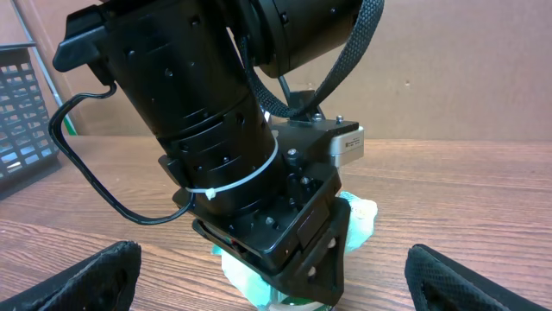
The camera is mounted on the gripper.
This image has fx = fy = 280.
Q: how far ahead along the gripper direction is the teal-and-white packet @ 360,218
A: 9.4 cm
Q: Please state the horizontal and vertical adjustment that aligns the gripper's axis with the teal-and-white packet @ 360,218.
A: 6.3 cm to the right and 5.6 cm down
